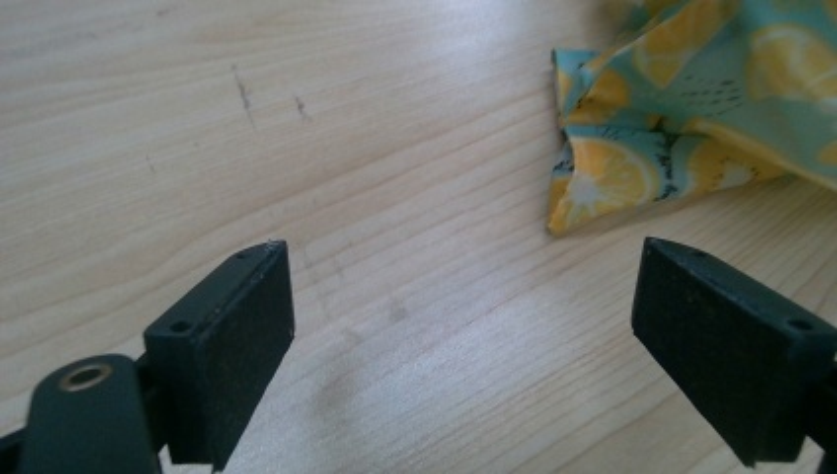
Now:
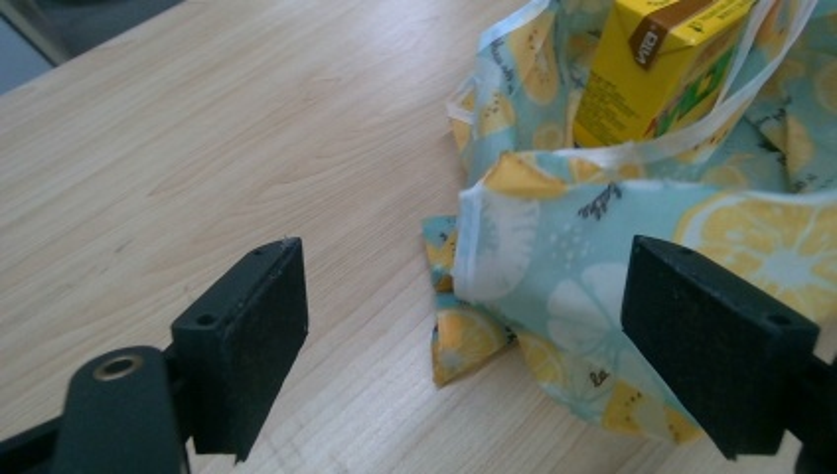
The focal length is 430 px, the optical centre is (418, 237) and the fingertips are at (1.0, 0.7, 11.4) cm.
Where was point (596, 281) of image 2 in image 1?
out of view
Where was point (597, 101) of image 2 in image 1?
out of view
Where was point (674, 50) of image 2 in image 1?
out of view
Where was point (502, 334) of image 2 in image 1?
[659, 179]
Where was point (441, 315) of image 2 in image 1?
[578, 140]
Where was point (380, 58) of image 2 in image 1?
out of view
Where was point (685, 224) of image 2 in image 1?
out of view
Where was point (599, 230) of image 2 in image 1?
out of view
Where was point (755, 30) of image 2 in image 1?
out of view
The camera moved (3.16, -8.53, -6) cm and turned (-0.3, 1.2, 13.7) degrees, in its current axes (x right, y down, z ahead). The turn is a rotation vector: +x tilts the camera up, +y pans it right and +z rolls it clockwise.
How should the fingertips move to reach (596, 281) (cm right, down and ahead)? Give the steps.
Match in image 1: out of view, so can't triangulate
Depth by eye ≈ 15.1 cm
Right of the camera = (x - centre x) × depth / focal length = (596 - 418) × 15.1 / 430 = 6.3 cm
Down from the camera = (y - centre y) × depth / focal length = (281 - 237) × 15.1 / 430 = 1.5 cm
Offset = (right, down, depth) - fingertips = (6.3, 1.5, 15.1) - (1.0, 0.7, 11.4) = (5.3, 0.8, 3.7) cm
Between the fingers? no
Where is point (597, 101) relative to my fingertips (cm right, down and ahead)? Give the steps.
Match in image 1: out of view, so can't triangulate
Depth by eye ≈ 21.8 cm
Right of the camera = (x - centre x) × depth / focal length = (597 - 418) × 21.8 / 430 = 9.1 cm
Down from the camera = (y - centre y) × depth / focal length = (101 - 237) × 21.8 / 430 = -6.9 cm
Offset = (right, down, depth) - fingertips = (9.1, -6.9, 21.8) - (1.0, 0.7, 11.4) = (8.1, -7.6, 10.4) cm
Between the fingers? no
